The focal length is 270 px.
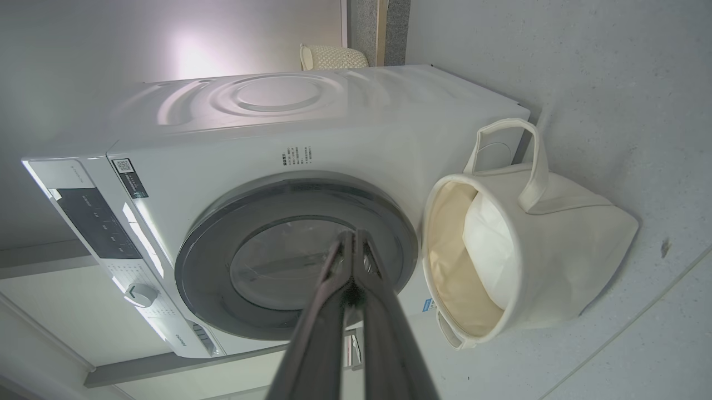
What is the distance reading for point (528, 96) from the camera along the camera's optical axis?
0.50 m

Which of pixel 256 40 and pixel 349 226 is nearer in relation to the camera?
pixel 349 226

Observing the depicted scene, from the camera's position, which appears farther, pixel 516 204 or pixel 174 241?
pixel 174 241

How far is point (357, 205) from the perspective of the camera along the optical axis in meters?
0.47

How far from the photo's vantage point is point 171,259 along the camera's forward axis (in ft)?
1.60

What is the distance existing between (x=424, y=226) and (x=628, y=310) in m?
0.33

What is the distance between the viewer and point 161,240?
1.509 feet

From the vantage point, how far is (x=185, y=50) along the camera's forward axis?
1.06 m

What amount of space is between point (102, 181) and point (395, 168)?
444 millimetres

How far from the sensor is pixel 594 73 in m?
0.38

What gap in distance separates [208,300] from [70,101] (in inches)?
45.53

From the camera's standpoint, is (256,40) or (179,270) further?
(256,40)

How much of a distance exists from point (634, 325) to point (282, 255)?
600 millimetres

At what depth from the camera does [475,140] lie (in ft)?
1.57

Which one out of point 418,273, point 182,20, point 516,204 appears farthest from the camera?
point 182,20

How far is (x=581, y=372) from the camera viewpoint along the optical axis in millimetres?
485

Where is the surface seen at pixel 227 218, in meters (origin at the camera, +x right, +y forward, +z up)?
(-0.198, 0.433, -0.030)

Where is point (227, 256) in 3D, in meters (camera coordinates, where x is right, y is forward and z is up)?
(-0.226, 0.492, -0.104)

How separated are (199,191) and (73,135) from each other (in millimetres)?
220

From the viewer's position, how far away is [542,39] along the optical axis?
45.5 centimetres

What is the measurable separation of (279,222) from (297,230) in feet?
0.18

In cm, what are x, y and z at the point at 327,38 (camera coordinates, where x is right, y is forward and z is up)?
(-10.9, 115.4, 68.2)

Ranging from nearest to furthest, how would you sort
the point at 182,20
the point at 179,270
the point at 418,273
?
the point at 179,270 → the point at 418,273 → the point at 182,20
